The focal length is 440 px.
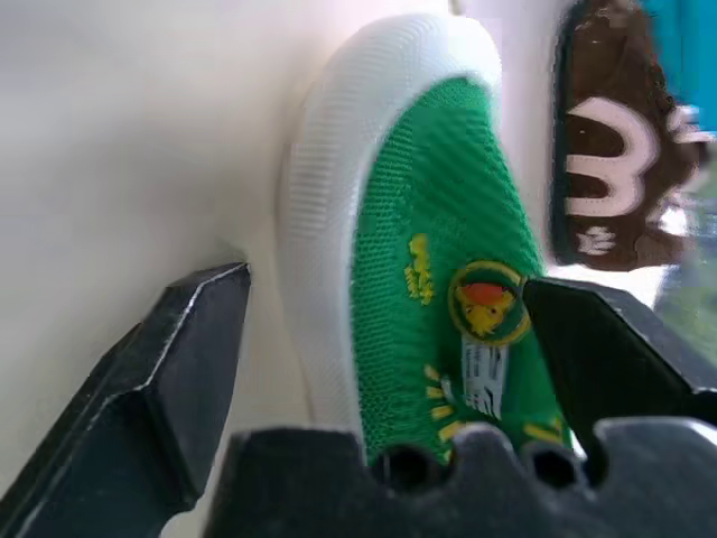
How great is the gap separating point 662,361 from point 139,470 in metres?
0.075

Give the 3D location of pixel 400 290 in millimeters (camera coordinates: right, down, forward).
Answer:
(13, 6, 119)

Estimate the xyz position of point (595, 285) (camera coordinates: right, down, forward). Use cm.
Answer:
(4.5, 0.3, 8.2)

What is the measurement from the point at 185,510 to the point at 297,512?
1.31 inches

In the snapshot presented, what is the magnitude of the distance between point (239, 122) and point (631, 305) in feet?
0.277

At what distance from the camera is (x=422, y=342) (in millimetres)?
128

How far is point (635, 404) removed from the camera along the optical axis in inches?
2.59

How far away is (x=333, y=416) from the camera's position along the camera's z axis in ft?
0.357

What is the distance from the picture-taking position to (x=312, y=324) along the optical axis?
10.5 centimetres

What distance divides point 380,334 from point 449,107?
6.3 centimetres

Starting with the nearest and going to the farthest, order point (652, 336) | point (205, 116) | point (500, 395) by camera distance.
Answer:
point (652, 336) → point (205, 116) → point (500, 395)

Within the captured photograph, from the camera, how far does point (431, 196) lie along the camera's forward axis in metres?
0.111

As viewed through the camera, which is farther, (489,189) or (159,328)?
(489,189)

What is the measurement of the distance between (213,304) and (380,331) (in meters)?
0.053

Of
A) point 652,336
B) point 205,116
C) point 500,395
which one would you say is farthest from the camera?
point 500,395

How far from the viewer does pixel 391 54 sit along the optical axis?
0.291 feet

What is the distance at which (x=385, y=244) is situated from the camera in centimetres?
10.4

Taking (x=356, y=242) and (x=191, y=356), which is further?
(x=356, y=242)

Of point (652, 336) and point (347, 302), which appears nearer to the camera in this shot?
point (652, 336)

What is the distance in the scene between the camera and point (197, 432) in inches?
2.75

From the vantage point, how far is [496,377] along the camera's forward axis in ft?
0.416

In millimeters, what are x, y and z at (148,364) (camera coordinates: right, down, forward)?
(-29, 13, 61)
